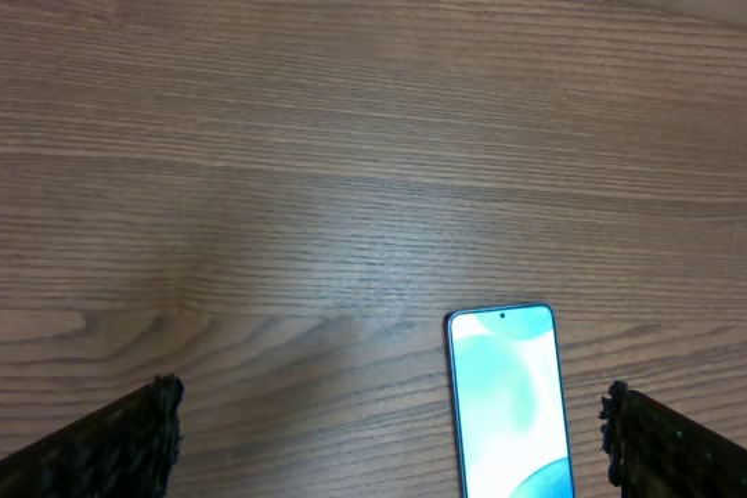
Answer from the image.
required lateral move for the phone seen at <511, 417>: right
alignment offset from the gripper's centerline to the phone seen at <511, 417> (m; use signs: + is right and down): 0.073, 0.149
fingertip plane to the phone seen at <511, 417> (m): 0.139
